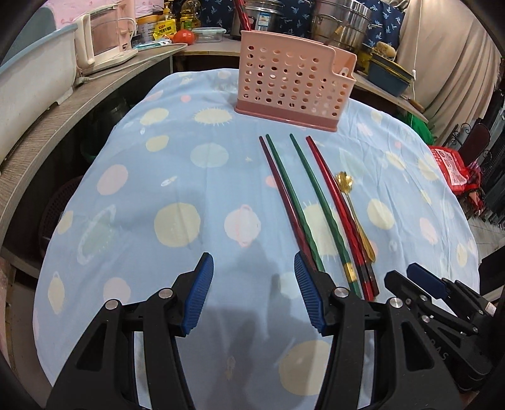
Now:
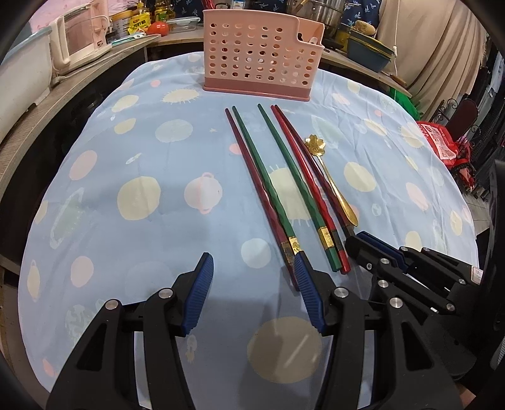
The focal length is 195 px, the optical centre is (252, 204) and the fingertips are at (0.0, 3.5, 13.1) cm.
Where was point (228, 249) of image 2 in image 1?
[264, 281]
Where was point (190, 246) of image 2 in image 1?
[229, 276]
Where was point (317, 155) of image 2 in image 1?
[345, 192]
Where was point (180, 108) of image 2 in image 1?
[214, 131]
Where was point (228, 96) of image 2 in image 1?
[260, 122]
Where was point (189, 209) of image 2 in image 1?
[229, 240]
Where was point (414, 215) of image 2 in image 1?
[424, 249]
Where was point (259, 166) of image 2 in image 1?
[294, 201]
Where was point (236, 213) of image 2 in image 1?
[273, 246]
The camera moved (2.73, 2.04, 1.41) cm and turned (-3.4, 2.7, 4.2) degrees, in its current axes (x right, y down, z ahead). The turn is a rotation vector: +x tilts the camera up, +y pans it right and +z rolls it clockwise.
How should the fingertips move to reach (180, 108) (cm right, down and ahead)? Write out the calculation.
Match in image 1: (214, 131)
Lens distortion: too large to triangulate
Depth ≈ 24.3 cm
Right of the camera ≈ -10.5 cm
Down from the camera ≈ -13.9 cm
From the fingertips = (right, down, depth) - fingertips = (-10.5, -13.9, 24.3) - (0.0, 3.5, 13.1) = (-10.5, -17.4, 11.2) cm
Is that point where the fingertips would close? no
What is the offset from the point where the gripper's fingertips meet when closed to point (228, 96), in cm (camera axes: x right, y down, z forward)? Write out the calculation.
Match in image 1: (260, 122)
Lens distortion: too large to triangulate
Depth ≈ 27.1 cm
Right of the camera ≈ -3.9 cm
Down from the camera ≈ -17.0 cm
From the fingertips = (right, down, depth) - fingertips = (-3.9, -17.0, 27.1) - (0.0, 3.5, 13.1) = (-3.9, -20.5, 14.0) cm
Is that point where the fingertips would close? no
